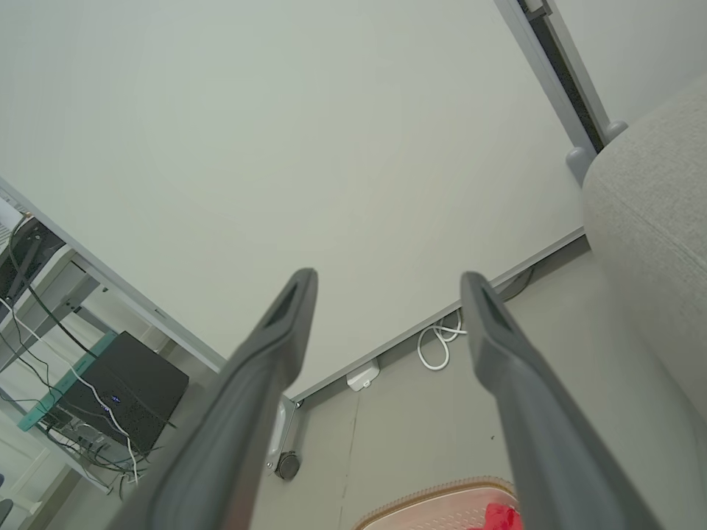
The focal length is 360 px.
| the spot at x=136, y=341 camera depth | 2108 mm |
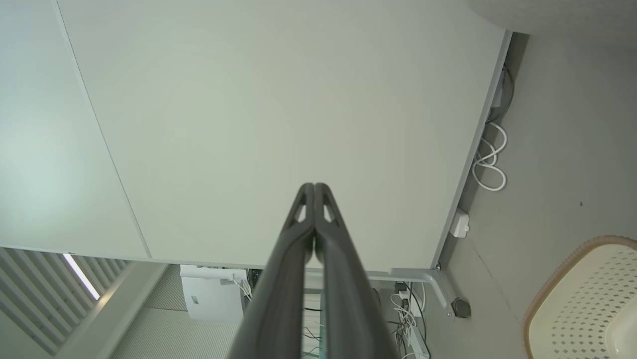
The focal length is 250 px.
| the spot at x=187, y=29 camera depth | 600 mm |
